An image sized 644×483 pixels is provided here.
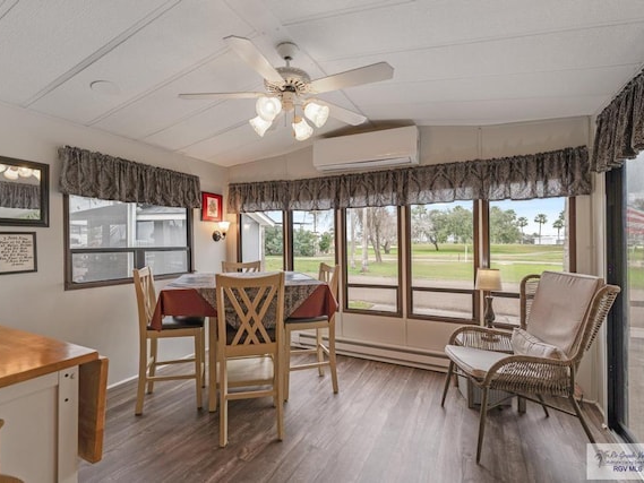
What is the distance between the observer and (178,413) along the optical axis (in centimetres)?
260

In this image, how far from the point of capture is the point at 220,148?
386 cm

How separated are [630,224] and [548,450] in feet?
5.15

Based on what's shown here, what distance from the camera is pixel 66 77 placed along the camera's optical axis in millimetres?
2176

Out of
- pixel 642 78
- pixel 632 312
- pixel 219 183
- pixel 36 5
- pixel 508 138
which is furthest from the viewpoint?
pixel 219 183

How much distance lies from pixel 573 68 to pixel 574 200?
51.5 inches

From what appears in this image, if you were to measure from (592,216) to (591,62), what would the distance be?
139cm

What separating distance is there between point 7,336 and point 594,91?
3618 mm

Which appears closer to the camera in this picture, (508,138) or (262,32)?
(262,32)

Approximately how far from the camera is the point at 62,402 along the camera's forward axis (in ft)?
3.46

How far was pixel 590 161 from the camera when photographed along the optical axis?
2.76 m

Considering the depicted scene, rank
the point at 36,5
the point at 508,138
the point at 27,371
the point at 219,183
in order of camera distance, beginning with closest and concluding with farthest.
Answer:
the point at 27,371, the point at 36,5, the point at 508,138, the point at 219,183

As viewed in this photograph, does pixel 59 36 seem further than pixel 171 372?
No

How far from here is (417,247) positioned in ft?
12.4

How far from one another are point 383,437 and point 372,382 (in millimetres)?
900

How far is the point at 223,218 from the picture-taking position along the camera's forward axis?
14.7ft

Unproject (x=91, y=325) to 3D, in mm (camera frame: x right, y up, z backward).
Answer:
(-2023, -733, -2906)

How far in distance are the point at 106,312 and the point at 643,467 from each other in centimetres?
397

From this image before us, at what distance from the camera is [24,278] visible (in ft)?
8.10

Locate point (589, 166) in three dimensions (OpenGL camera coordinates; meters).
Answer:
(2.18, 0.61, -2.88)

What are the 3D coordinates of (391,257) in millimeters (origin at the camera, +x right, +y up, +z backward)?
(777, -180, -3905)

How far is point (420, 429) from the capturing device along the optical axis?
2421mm

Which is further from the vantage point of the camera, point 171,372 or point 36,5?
point 171,372
